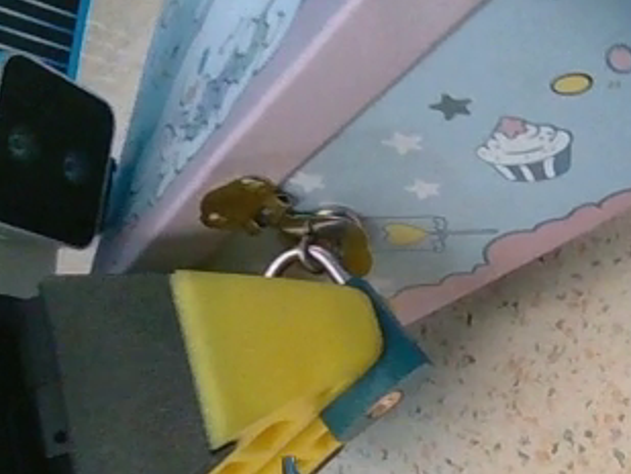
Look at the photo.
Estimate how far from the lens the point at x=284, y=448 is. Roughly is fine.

16 cm.

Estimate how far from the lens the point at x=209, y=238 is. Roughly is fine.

17 cm.

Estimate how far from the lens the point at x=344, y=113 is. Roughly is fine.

14 cm.

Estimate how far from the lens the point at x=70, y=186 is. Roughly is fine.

21 cm.

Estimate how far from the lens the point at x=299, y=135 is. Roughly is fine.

14 cm.

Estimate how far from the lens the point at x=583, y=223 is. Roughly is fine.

16 cm.

